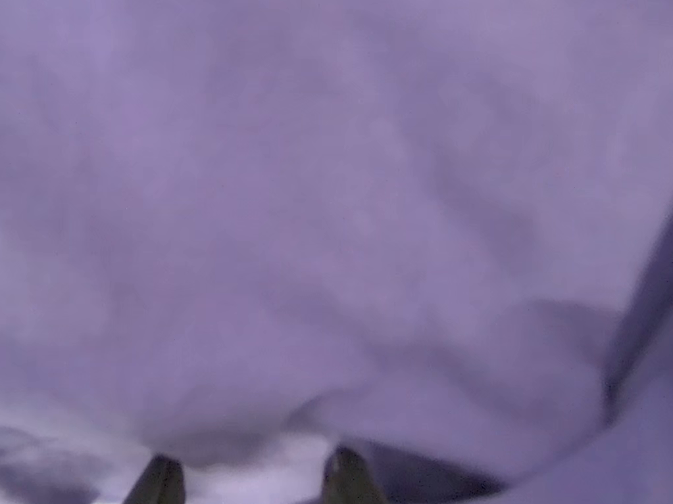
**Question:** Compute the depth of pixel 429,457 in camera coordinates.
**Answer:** 4.2 inches.

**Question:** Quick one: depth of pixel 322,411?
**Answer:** It's 3.8 inches away.

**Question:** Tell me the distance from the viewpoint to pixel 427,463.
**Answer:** Maybe 4.2 inches.

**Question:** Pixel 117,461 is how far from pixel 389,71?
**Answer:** 3.5 inches

